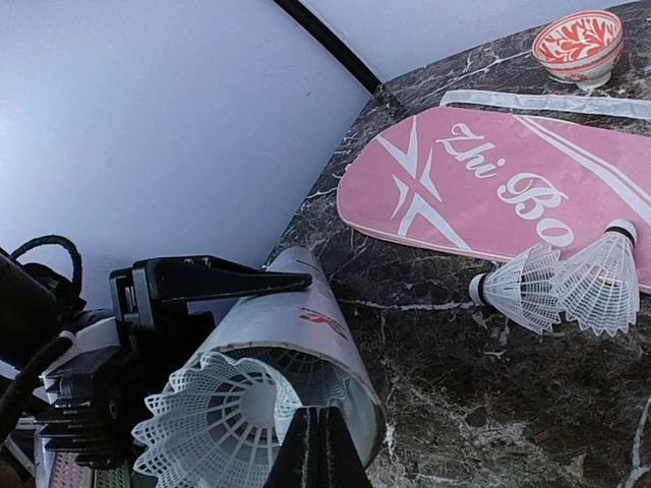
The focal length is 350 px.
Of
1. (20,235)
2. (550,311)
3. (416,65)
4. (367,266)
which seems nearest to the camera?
(550,311)

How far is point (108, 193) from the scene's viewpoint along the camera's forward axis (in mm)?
539

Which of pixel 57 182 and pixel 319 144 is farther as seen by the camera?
pixel 319 144

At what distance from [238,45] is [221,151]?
0.804ft

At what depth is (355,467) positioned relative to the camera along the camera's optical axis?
0.063 m

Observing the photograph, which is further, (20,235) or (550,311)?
(20,235)

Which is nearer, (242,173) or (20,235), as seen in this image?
(20,235)

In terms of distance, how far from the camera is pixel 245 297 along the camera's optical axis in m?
0.168

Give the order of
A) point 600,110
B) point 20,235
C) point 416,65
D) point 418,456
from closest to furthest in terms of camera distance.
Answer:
point 418,456
point 600,110
point 20,235
point 416,65

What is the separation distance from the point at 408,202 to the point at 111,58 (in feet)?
1.946

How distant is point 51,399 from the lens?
0.263 feet

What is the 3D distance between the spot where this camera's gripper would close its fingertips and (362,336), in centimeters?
26.9

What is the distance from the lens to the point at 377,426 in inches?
3.74

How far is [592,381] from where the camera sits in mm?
164

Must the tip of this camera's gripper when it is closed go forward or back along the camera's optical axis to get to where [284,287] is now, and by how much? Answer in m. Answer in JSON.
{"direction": "forward", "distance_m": 0.077}

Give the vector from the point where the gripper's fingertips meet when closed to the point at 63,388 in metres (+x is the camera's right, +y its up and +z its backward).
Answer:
(-0.078, 0.008, 0.012)

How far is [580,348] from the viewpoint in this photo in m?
0.183

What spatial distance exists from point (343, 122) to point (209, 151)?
33.1 centimetres

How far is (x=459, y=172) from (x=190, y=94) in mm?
514

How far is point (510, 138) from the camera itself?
33.0cm

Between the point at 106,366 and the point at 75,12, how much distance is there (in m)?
0.728

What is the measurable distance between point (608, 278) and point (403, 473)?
0.204 metres

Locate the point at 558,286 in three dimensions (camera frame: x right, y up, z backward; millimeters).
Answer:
(160, -27, -191)

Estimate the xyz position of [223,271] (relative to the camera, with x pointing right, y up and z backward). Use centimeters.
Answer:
(-4.5, -1.3, -16.5)

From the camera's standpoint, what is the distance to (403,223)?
389 millimetres

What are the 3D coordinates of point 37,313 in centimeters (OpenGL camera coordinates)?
(-15.7, -3.9, -15.0)

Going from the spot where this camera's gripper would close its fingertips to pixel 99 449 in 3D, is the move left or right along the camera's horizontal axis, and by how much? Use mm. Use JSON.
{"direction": "left", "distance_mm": 69}
